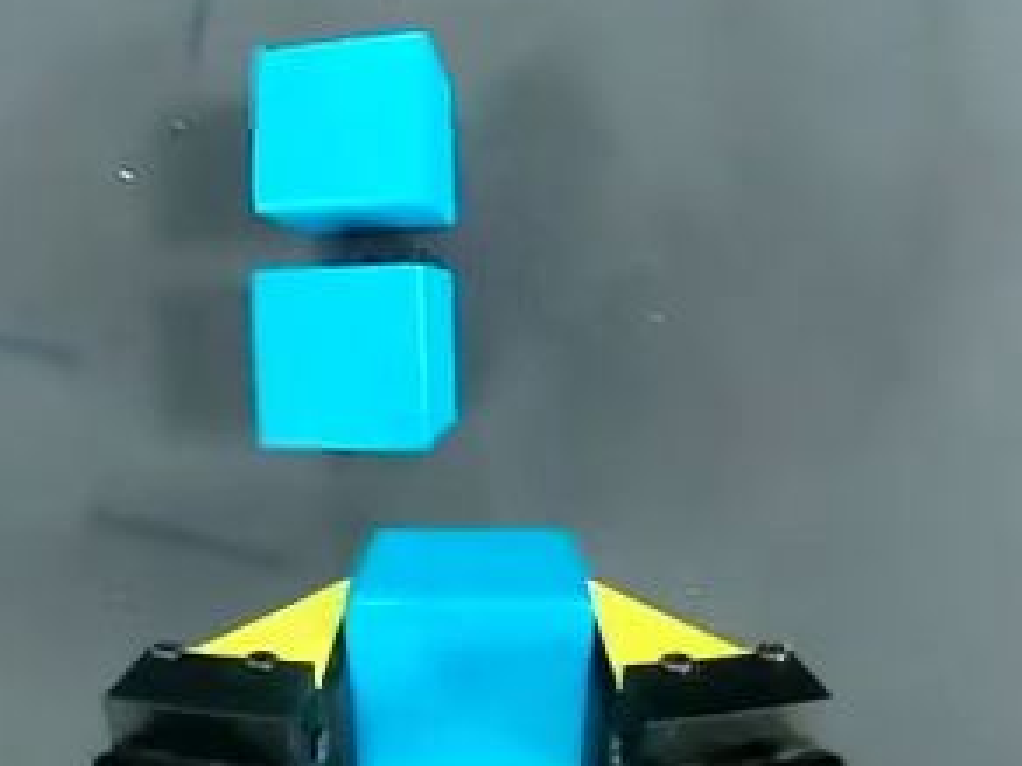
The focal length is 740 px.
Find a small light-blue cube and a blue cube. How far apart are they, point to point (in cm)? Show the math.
Small light-blue cube: pixel (351, 341), depth ≈ 11.9 cm
Blue cube: pixel (351, 113), depth ≈ 11.9 cm
Difference across the image ≈ 3.8 cm
Depth difference = 11.9 - 11.9 = 0.0 cm
Distance = √(difference across the image² + depth difference²) = √(3.8² + 0.0²) = 3.8 cm
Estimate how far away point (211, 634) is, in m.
0.154
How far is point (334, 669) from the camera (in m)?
0.081
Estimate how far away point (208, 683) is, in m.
0.070
